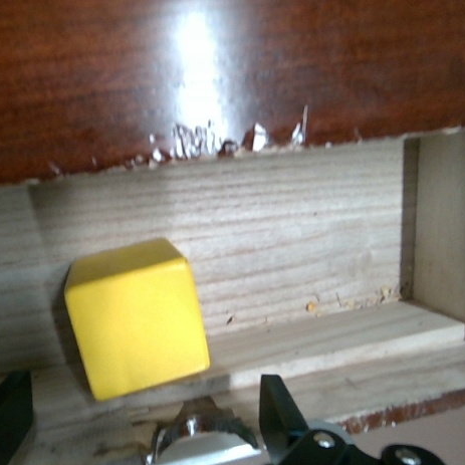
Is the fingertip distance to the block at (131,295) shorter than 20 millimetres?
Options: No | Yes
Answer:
No
